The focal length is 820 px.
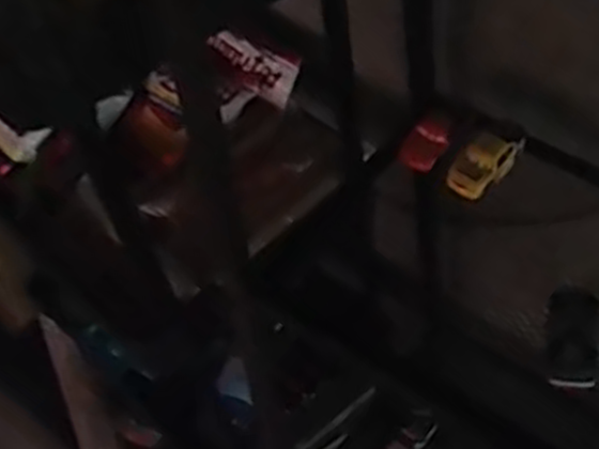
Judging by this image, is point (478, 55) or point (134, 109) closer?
point (478, 55)

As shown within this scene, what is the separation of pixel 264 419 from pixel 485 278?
0.292 metres

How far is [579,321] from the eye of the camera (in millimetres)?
530

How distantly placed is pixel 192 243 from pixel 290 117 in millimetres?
155

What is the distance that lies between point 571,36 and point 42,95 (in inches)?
14.69

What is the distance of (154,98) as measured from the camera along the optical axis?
2.812 feet

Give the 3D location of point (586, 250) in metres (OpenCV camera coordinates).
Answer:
(0.275, 0.025, 0.754)

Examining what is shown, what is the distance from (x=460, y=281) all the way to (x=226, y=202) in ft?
0.934

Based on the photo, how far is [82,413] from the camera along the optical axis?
1.297 meters

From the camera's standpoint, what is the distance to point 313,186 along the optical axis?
760mm

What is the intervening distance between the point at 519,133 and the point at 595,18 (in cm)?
10.5

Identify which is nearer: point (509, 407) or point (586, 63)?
point (586, 63)

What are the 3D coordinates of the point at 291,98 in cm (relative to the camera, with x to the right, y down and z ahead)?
(-0.4, -12.2, 82.3)

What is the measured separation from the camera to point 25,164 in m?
0.841

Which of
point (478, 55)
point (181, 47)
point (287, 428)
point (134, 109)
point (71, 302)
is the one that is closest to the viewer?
point (181, 47)

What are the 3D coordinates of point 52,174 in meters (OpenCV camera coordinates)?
(-0.225, -0.046, 0.846)

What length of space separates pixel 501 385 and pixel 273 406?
26.0 centimetres

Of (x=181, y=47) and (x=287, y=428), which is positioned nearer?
(x=181, y=47)

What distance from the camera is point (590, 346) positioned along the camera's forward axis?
0.519 metres

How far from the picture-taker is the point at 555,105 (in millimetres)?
678

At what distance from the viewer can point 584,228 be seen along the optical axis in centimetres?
74.7

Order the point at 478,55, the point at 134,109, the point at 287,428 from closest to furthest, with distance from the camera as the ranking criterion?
the point at 478,55, the point at 134,109, the point at 287,428

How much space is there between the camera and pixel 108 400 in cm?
121.0
